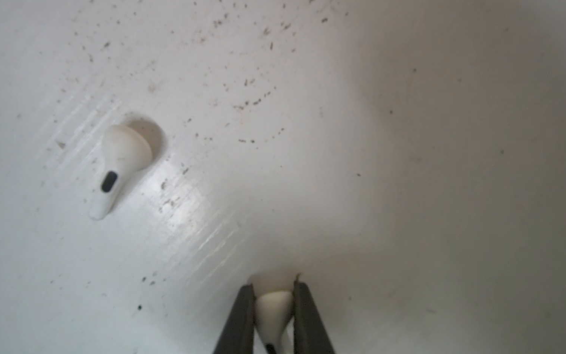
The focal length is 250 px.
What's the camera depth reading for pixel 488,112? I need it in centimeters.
Its depth is about 9 centimeters.
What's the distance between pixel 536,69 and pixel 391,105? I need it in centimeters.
About 5 centimeters apart.
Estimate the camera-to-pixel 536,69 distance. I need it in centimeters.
I'd say 9 centimeters.
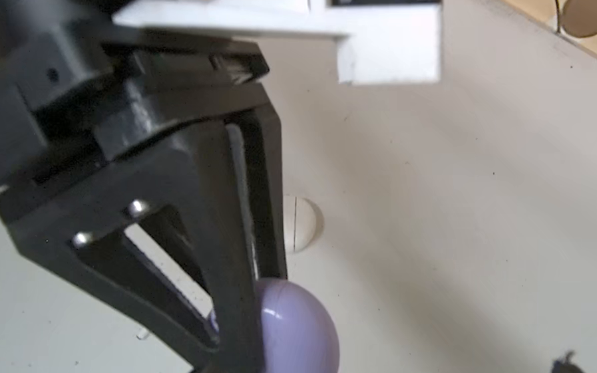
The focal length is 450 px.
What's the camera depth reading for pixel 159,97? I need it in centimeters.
Its depth is about 12 centimeters.
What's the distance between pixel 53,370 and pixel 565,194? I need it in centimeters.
About 46 centimeters apart.
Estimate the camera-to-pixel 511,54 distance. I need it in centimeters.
I'd say 53 centimeters.
